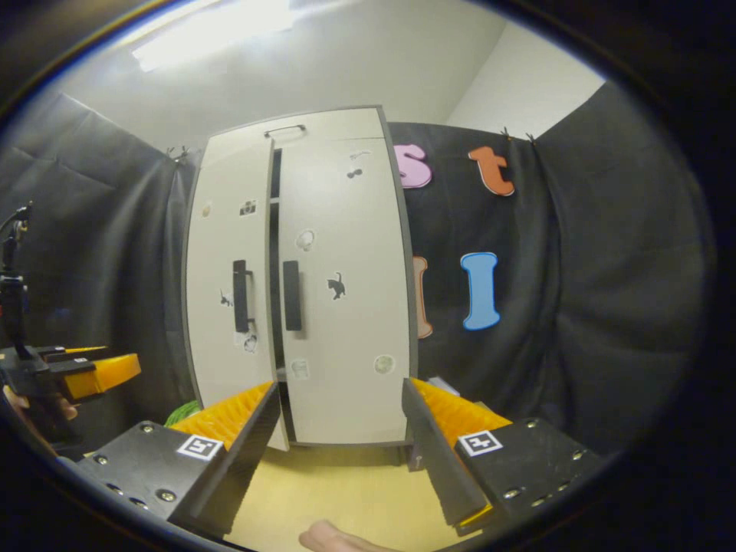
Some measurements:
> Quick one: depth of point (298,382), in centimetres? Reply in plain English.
I'd estimate 42.4 cm.
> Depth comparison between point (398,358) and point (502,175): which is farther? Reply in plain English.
Point (502,175) sits farther back.
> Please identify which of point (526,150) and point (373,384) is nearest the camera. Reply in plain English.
Point (373,384), by the look of it.
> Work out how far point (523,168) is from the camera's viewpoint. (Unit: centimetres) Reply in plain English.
85.7 cm.
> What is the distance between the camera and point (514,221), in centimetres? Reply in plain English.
Depth: 85.8 cm.
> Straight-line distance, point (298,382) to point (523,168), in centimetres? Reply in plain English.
approx 124.0 cm
